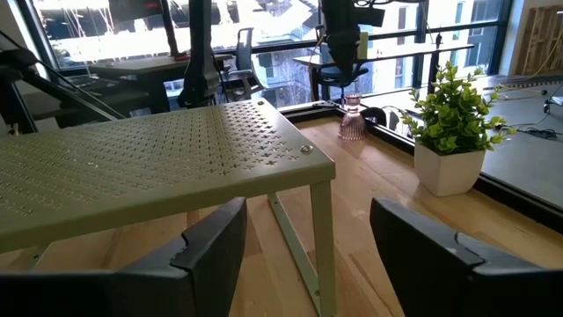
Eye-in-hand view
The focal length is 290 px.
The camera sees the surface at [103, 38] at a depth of 9.6 ft.
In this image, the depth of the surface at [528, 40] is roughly 15.0 ft.
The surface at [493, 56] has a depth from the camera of 15.5 ft.
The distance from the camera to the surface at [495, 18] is 14.5 ft.
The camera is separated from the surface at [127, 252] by 1.2 ft.
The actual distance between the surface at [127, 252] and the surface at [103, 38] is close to 11.1 ft.
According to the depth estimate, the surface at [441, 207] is 1.3 ft from the camera.
